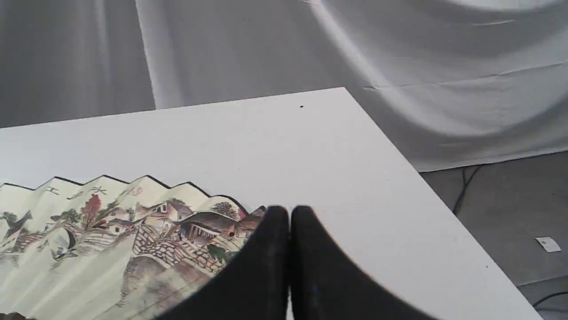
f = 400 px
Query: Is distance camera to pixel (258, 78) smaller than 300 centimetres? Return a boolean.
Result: True
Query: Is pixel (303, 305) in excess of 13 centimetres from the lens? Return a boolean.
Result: False
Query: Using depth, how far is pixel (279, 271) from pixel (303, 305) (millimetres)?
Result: The distance is about 12 millimetres.
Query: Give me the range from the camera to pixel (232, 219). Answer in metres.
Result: Somewhere near 0.404 metres.
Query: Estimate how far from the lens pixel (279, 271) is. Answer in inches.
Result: I'd say 3.1 inches.
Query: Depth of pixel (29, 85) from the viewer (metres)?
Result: It's about 1.068 metres away.
